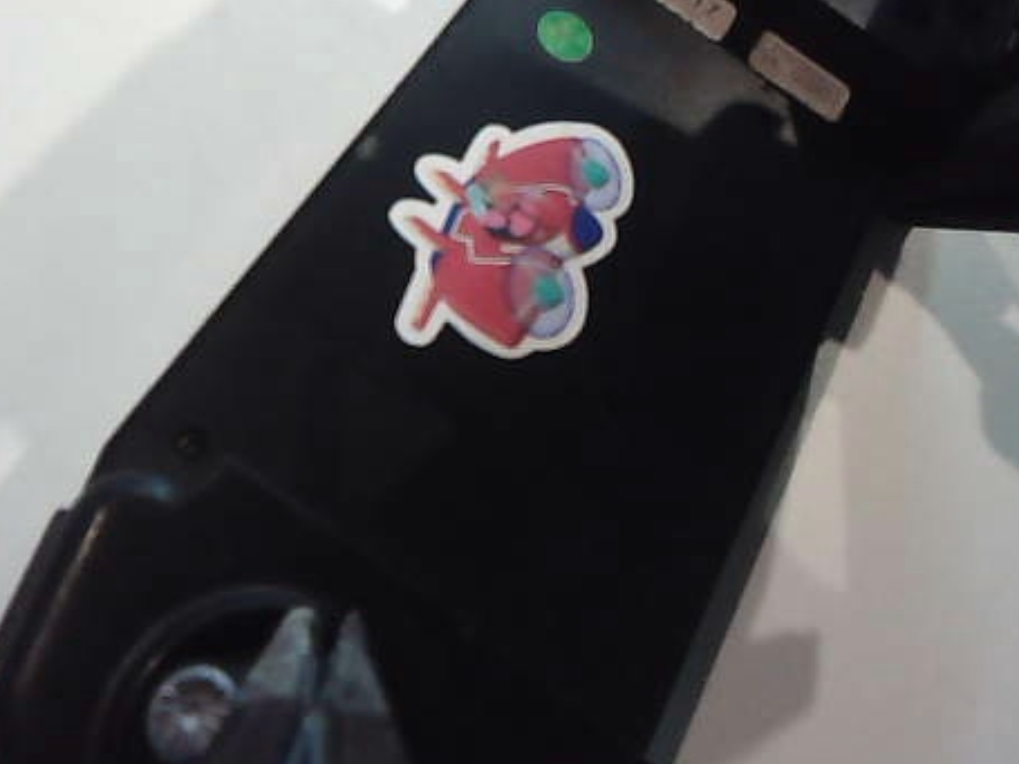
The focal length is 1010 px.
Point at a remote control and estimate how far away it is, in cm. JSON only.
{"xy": [561, 388], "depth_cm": 15.3}
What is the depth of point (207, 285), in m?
0.167
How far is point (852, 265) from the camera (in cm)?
18.0
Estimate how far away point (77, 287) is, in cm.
16.0
